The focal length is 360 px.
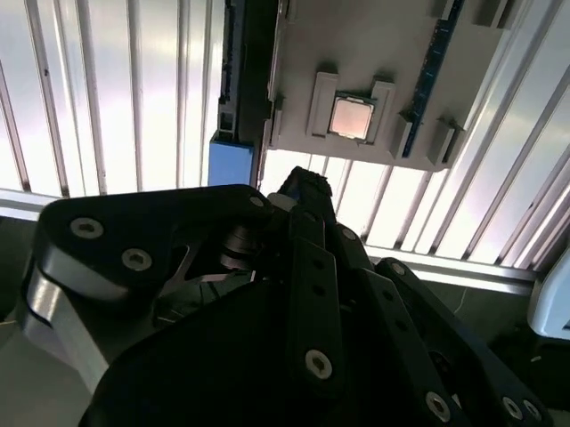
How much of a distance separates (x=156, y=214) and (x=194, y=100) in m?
0.252

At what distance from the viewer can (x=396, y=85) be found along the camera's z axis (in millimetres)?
291

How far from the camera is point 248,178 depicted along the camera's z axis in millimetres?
172

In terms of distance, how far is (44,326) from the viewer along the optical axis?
0.257 feet

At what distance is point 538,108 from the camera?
30.8 centimetres

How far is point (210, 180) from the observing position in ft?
0.572

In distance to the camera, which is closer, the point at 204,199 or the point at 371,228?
the point at 204,199

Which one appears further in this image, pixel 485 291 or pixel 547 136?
pixel 485 291

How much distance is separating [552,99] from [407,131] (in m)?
0.136

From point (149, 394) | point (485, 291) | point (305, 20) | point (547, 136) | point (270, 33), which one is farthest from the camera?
point (485, 291)

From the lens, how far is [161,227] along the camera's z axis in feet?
0.274

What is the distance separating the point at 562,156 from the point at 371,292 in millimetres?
346

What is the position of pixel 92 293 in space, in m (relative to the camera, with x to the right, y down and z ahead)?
(-0.037, 0.016, 0.068)

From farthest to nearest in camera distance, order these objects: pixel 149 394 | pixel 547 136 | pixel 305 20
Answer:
pixel 547 136 → pixel 305 20 → pixel 149 394

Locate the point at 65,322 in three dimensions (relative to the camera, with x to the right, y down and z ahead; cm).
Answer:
(-4.4, 2.2, 7.0)

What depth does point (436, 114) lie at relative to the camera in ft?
0.994

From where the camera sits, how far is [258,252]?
0.112 metres

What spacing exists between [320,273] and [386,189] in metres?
0.283

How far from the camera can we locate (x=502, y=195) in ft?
1.161

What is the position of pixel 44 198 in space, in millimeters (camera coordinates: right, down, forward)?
(-251, -14, 368)

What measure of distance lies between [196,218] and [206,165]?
0.263 meters

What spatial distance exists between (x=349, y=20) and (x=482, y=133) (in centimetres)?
16.0

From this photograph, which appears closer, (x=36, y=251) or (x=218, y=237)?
(x=36, y=251)
